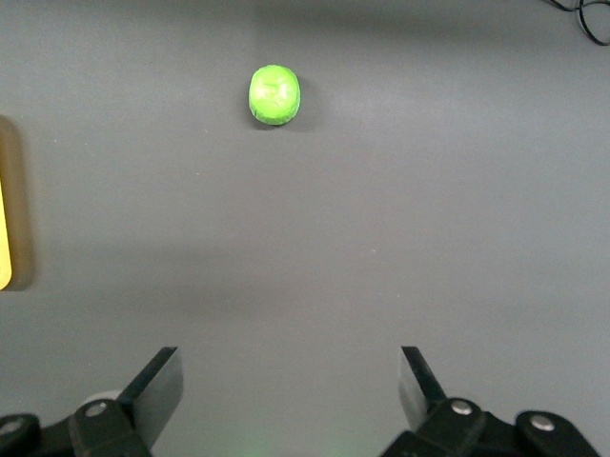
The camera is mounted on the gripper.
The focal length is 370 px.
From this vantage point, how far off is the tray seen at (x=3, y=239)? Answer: approx. 0.541 m
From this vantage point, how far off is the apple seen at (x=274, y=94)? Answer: approx. 0.460 m
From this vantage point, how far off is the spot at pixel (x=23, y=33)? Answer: approx. 0.493 m
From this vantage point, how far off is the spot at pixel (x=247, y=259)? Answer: approx. 0.573 m
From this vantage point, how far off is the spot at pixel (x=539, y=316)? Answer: approx. 0.613 m
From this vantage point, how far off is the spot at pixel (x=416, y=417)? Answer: approx. 0.122 m
